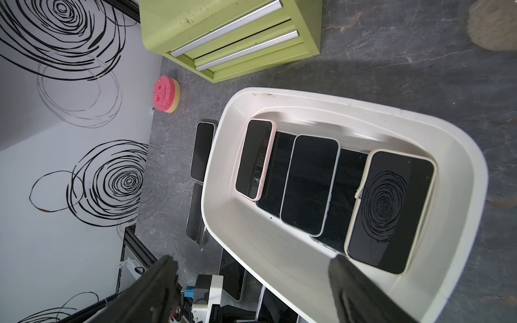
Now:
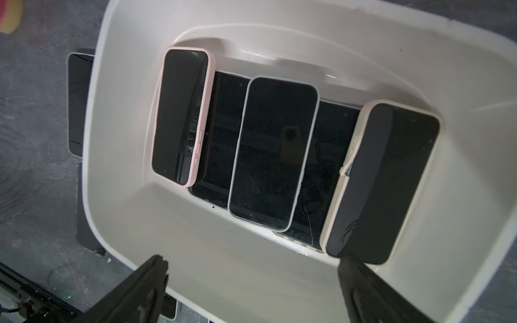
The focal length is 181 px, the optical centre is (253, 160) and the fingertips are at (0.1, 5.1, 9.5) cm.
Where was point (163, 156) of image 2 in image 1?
[242, 180]
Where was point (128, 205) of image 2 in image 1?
[220, 209]
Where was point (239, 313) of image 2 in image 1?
[285, 288]
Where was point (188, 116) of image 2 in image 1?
[257, 155]
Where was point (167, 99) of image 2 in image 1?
[247, 147]
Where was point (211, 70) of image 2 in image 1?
[273, 131]
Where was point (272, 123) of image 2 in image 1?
[309, 163]
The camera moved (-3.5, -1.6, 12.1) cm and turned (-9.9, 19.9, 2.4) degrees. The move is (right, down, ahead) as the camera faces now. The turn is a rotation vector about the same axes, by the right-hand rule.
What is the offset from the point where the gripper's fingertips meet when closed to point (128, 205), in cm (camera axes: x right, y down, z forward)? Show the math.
In image 1: (220, 209)
Lens distortion: small
Corrected for the turn = (220, 209) rotated by (9.9, -19.9, -2.4) degrees = (152, 183)
Shift in x = 152 − 128 = 24 px
Pixels from centre = 152 − 253 = -101 px
Depth = (focal length × move right − pixels from centre × move ahead) / shift = (181 × (-3.5) − (-101) × 12.1) / 24 = (-633.5 − (-1222.1)) / 24 = 588.6 / 24 = 24.5 cm
Right of the camera ≈ -17.0 cm
Down from the camera ≈ 5.6 cm
From the fingertips = (right, down, depth) − fingertips = (-17.0, 5.6, 24.5) − (0.1, 5.1, 9.5) = (-17.1, 0.5, 15.0) cm
Between the fingers? no
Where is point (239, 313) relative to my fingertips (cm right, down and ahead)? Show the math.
In image 1: (285, 288)
Lens distortion: small
Corrected for the turn = (285, 288) rotated by (9.9, -19.9, -2.4) degrees = (226, 245)
Shift in y = 245 − 313 = -68 px
Pixels from centre = 245 − 160 = 85 px
Depth = (focal length × move down − pixels from centre × move ahead) / shift = (181 × (-1.6) − 85 × 12.1) / (-68) = (-289.6 − 1028.5) / (-68) = -1318.1 / (-68) = 19.4 cm
Right of the camera ≈ -1.5 cm
Down from the camera ≈ 15.3 cm
From the fingertips = (right, down, depth) − fingertips = (-1.5, 15.3, 19.4) − (0.1, 5.1, 9.5) = (-1.6, 10.2, 9.9) cm
Between the fingers? no
